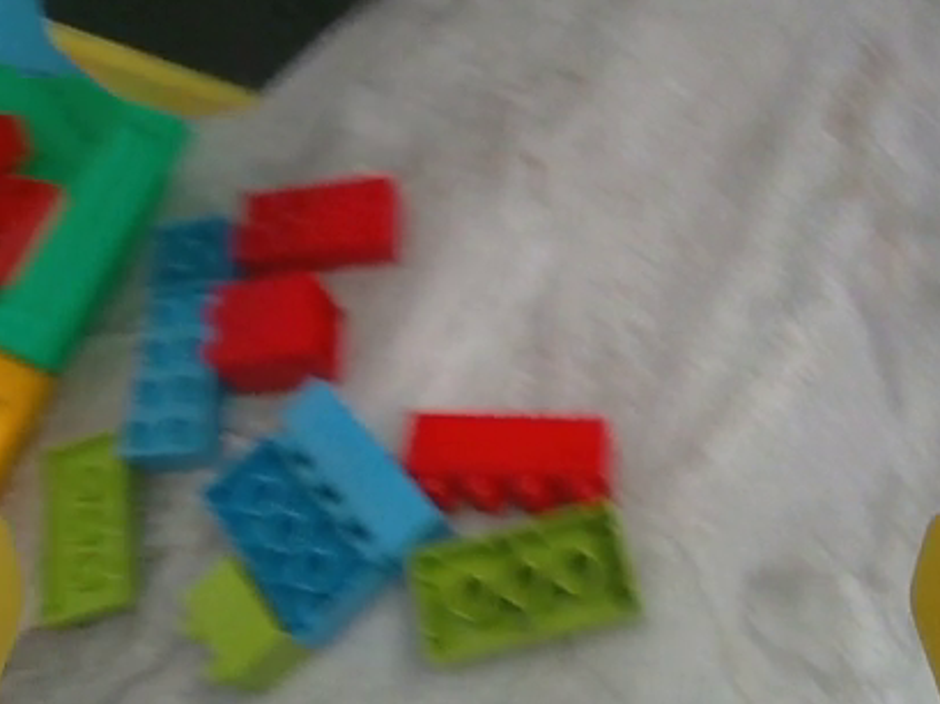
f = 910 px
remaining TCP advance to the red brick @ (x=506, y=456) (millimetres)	148
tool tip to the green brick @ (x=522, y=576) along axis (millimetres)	127
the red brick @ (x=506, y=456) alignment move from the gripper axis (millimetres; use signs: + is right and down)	[14, 109]
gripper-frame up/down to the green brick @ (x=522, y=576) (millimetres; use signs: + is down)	136
